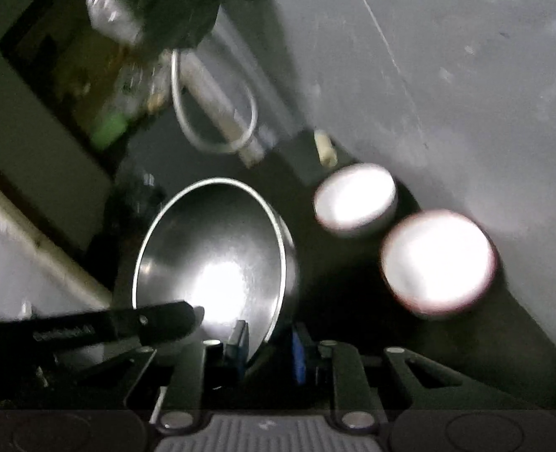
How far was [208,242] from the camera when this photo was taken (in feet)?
0.643

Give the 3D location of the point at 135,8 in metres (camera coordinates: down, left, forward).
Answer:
(-0.265, 0.164, 0.271)

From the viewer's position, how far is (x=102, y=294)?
3.227 feet

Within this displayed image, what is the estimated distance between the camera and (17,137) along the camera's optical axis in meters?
1.310

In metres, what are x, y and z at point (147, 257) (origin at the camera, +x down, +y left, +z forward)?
(0.021, 0.093, 0.203)

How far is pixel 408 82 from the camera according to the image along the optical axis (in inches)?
6.45

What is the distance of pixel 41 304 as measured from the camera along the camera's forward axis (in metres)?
0.867

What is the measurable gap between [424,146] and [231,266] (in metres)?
0.158

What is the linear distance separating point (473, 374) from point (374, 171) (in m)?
0.211

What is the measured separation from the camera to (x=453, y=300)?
16.8 centimetres

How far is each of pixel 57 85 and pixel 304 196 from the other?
211.6 centimetres

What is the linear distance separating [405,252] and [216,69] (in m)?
0.688

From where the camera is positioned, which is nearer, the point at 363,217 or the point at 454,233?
the point at 454,233

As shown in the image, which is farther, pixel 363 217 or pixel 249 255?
pixel 363 217

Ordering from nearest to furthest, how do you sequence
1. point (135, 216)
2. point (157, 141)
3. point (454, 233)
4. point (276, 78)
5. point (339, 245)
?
point (454, 233), point (339, 245), point (276, 78), point (157, 141), point (135, 216)

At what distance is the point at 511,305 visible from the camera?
0.560 feet

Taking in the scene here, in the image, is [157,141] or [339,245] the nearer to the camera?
[339,245]

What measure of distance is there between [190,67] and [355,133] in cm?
57.1

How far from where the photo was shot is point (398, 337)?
0.683ft

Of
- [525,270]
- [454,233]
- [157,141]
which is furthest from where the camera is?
[157,141]

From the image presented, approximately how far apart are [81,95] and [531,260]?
2.298 m

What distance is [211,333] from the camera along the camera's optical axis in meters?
0.177

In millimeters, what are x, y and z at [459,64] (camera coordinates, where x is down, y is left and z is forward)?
(-76, -83, 109)
